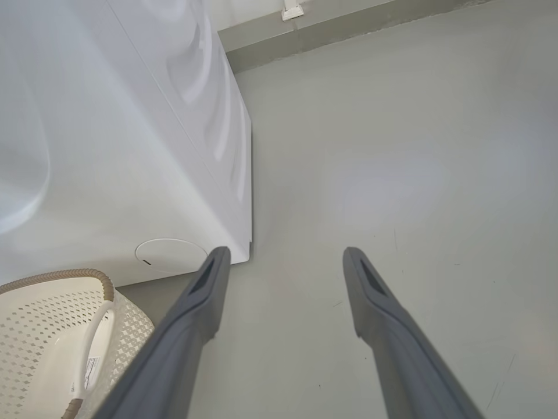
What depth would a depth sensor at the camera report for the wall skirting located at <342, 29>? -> The wall skirting located at <342, 29> sits 817 mm from the camera.
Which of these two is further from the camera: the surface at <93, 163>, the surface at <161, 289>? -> Comparing the surface at <93, 163> with the surface at <161, 289>, the object at greater depth is the surface at <161, 289>.
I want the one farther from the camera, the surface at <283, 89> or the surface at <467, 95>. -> Of the surface at <283, 89> and the surface at <467, 95>, the one farther from the camera is the surface at <283, 89>.
